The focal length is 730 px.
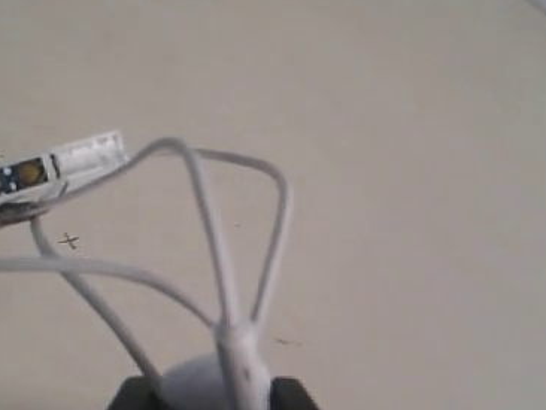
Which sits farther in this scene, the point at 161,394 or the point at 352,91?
the point at 352,91

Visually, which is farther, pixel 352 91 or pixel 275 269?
pixel 352 91

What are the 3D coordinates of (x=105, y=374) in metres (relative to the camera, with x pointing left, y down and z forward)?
(0.070, 0.071, 0.301)

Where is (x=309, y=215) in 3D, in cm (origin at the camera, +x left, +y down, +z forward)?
(-1.9, 0.5, 38.2)

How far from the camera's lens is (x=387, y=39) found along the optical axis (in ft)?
1.57

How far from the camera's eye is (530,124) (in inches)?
18.73

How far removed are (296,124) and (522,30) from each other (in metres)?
0.21

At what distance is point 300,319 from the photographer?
1.135 feet

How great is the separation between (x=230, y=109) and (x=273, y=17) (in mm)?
86

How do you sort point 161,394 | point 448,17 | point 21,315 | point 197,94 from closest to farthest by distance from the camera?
point 161,394
point 21,315
point 197,94
point 448,17

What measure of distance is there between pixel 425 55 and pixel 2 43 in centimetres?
26.0

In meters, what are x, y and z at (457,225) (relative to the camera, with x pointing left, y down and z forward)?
(-0.099, 0.012, 0.410)

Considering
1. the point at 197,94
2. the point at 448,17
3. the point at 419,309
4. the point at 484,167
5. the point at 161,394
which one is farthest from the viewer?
the point at 448,17

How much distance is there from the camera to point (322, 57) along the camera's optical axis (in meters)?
0.45

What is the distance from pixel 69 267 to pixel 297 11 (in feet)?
0.78

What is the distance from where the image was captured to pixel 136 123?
0.38 m

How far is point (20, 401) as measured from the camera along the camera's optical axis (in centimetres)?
28.4

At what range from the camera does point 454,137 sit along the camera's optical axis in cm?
44.8

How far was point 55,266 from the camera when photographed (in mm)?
315

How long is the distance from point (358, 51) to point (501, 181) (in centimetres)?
11.6

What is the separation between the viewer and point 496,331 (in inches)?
14.87

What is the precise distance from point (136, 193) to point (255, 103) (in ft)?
0.32
